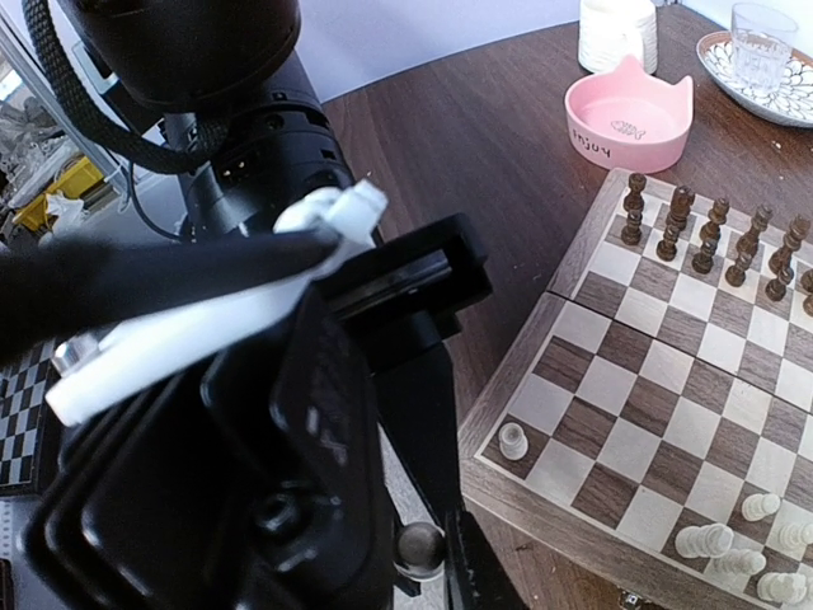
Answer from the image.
How far is the pawn at (512, 435) from where the fingertips are? Measure in centimeters. No need to be exact. Return JSON.

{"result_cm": 16}

Where does the board at (653, 380) sit laterally compared with the fingertips? Measure in centimeters. No need to be exact. Return JSON. Positive means left.

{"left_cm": -15}

remaining end effector advance to the board at (653, 380)? Measure in centimeters. No need to be exact. Return JSON.

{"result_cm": 13}

